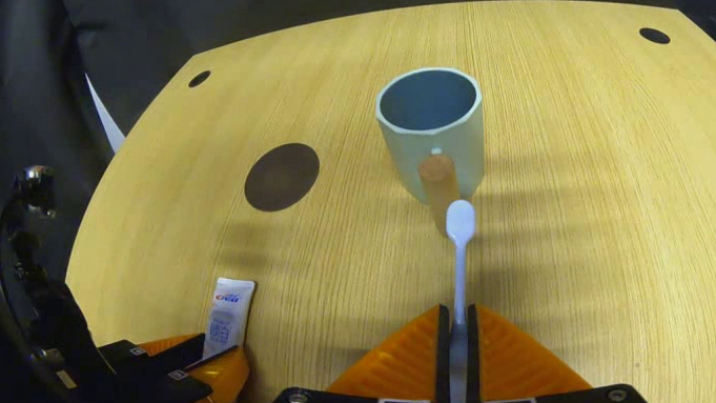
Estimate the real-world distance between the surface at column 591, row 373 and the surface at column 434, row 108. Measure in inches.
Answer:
10.5 inches
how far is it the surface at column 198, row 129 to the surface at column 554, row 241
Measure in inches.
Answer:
19.5 inches
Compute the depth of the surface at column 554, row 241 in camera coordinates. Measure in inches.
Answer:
8.9 inches
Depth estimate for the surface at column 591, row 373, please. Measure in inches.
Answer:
6.5 inches
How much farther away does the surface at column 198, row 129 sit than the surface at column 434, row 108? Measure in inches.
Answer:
8.1 inches
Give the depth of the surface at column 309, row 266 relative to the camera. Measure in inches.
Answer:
11.2 inches
